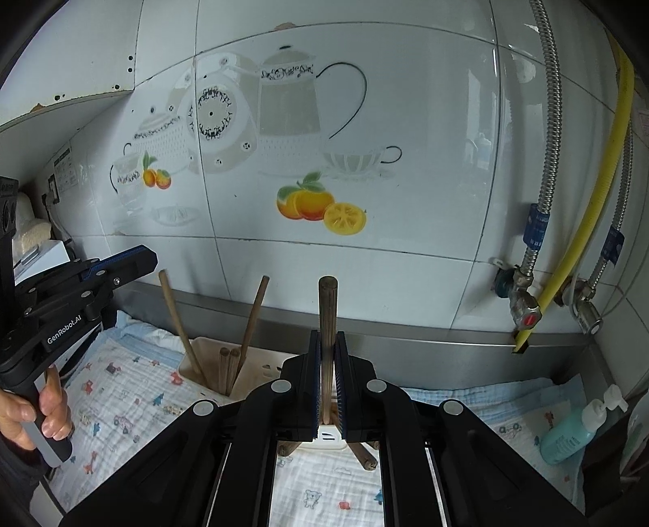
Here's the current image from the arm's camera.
which one closer to camera, pixel (x=321, y=350) or the steel ledge @ (x=426, y=345)? Format: JSON
Answer:
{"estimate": "pixel (x=321, y=350)"}
What's the depth of the printed cloth @ (x=134, y=405) in this frame? [m] Format: JSON
Answer:
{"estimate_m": 0.299}
What is the true 3D distance from pixel (x=375, y=325) to the steel ledge @ (x=426, y=345)? [m] Format: JSON
Answer:
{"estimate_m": 0.075}
